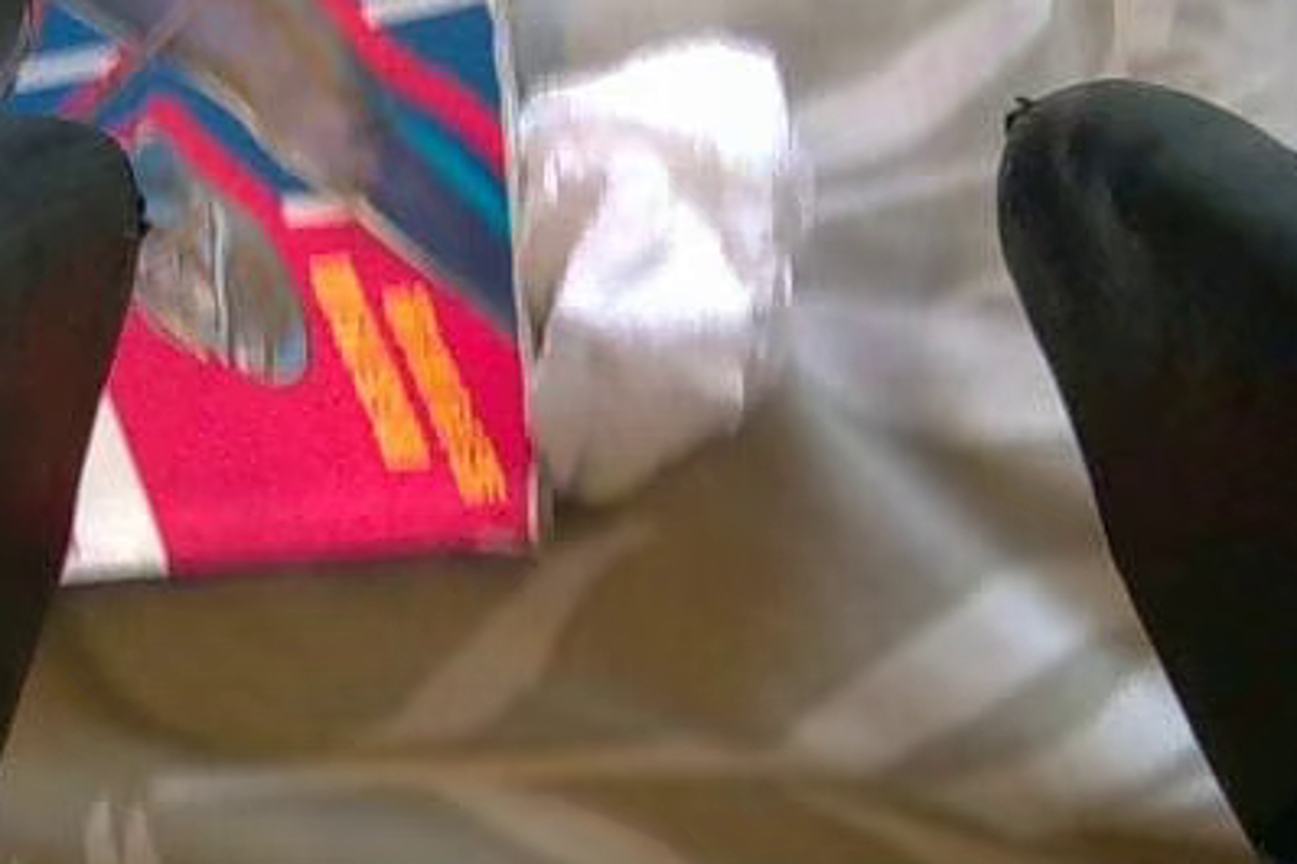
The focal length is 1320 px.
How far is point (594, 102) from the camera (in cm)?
15.9
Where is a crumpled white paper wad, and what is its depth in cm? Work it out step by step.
Location: (643, 255)
Edge pixels: (658, 50), (658, 474)
Apparent size = 474 - 50 = 424 px
Actual size ≈ 5.2 cm
Distance = focal length * actual size / apparent size = 1320 * 5.2 / 424 = 16.2 cm
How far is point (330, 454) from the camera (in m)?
0.168
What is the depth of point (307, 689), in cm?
17.7
